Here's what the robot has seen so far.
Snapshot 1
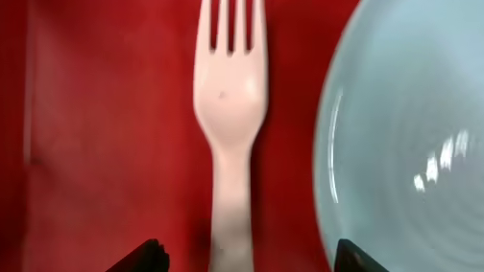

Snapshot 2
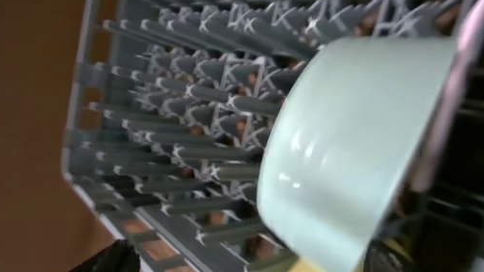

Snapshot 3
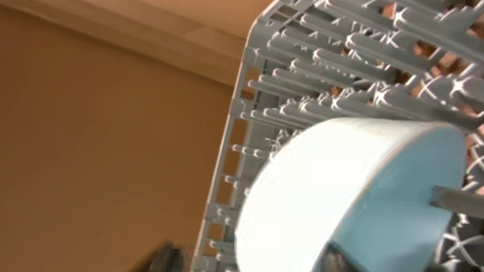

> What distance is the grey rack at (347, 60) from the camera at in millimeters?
It's 301 mm away.
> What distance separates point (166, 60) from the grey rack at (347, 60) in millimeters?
That's roughly 483 mm.
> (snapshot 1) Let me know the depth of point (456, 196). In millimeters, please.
Looks like 129 mm.
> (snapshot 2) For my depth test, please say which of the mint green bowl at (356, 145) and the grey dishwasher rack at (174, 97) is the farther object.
It's the grey dishwasher rack.
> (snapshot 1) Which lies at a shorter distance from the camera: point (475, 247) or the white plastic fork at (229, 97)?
The white plastic fork at (229, 97) sits closer.
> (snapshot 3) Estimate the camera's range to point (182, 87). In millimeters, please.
It's roughly 699 mm from the lens.
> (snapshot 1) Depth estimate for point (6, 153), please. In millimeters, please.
103 mm, roughly.
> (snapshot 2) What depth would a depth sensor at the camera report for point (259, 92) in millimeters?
Roughly 304 mm.
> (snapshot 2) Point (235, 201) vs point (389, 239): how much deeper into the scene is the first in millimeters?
My estimate is 111 mm.
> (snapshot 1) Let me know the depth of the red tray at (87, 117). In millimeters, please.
Depth: 109 mm.
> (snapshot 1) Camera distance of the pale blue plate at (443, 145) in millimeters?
I'd estimate 127 mm.
